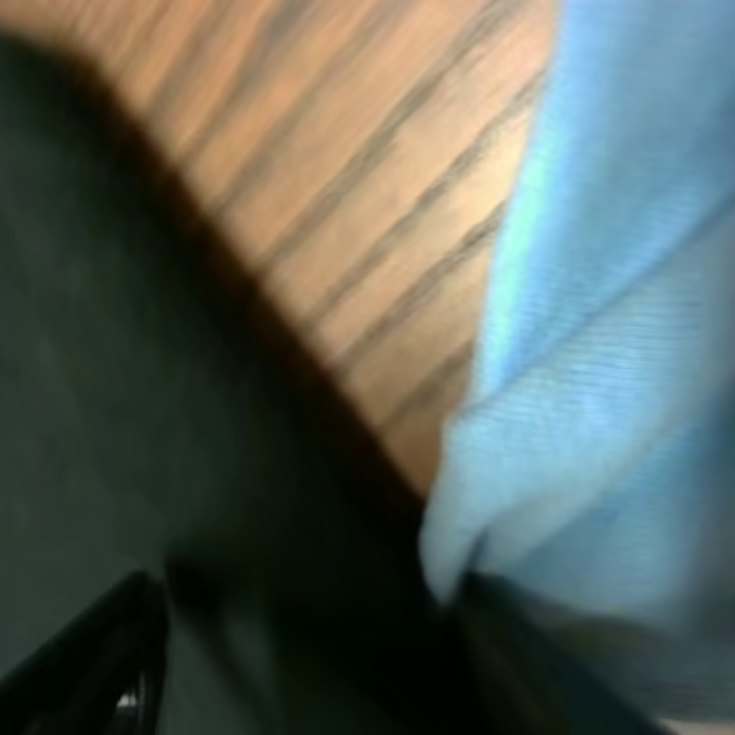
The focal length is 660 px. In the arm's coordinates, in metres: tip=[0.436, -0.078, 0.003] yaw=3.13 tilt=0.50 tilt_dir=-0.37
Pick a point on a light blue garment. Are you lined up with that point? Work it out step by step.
Light blue garment: pixel (701, 480)
Going straight down, the gripper lands at: (327, 577)
Offset right in the image ≈ 0.047 m
Offset up in the image ≈ 0.025 m
Image right, in the arm's axes = (cos(yaw), sin(yaw)) = (cos(3.13), sin(3.13)) = (-1.000, 0.012)
Image up, in the arm's axes = (-sin(yaw), cos(yaw)) = (-0.012, -1.000)
Move = offset right × image right + offset up × image up = 0.047 × (-1.000, 0.012) + 0.025 × (-0.012, -1.000) = (-0.047, -0.024) m
Target = tip + move = (0.436, -0.078) + (-0.047, -0.024) = (0.389, -0.102) m
Distance to move = √((-0.047)² + (-0.024)²) = 0.053 m
Lined up (within 0.02 m)? 0.053 ≥ 0.02, so no
